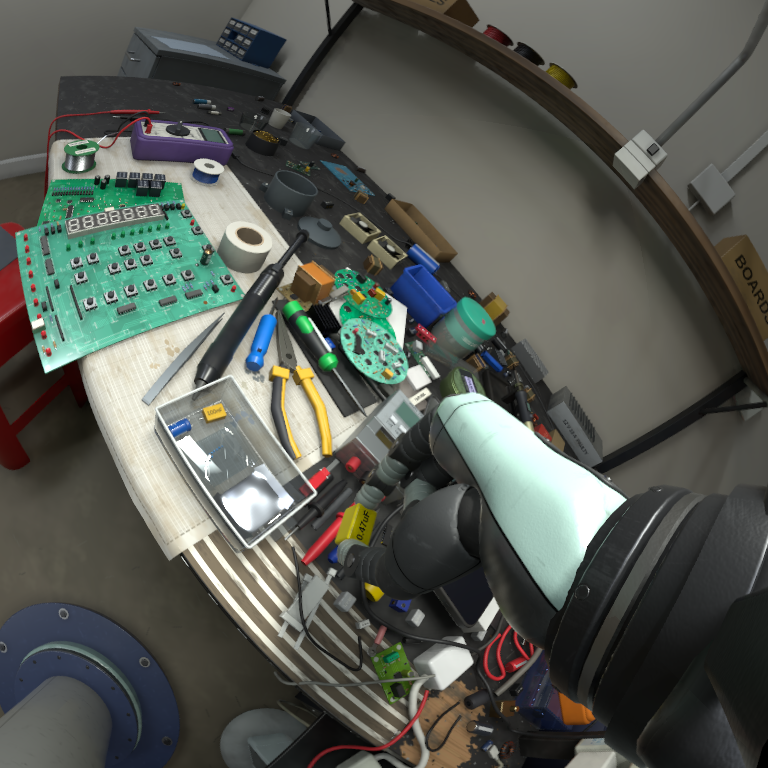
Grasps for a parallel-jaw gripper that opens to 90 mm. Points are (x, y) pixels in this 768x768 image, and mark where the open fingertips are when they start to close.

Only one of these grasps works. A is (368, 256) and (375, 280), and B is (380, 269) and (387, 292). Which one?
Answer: A

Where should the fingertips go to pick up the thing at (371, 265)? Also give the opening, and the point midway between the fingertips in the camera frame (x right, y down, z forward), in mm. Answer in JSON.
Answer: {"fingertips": [[362, 252], [370, 279]], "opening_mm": 72, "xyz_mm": [-29, -196, 544]}

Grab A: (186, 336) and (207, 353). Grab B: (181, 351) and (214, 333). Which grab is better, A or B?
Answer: A

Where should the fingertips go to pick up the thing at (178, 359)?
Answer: [[177, 343], [201, 361]]

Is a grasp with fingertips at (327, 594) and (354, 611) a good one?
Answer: Yes

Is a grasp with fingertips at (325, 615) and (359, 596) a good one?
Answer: No

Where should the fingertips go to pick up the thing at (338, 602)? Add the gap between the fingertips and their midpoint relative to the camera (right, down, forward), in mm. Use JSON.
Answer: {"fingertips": [[327, 588], [355, 615]], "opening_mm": 34, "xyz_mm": [-34, 176, 237]}

